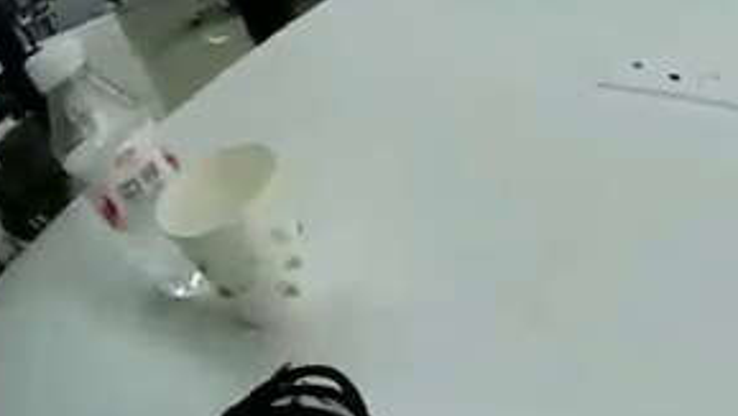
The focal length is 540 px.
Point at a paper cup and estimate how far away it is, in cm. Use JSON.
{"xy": [243, 248], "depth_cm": 24.5}
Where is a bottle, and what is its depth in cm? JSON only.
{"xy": [105, 146], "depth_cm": 26.2}
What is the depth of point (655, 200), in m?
0.251
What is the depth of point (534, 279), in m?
0.249
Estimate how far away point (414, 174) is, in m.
0.342
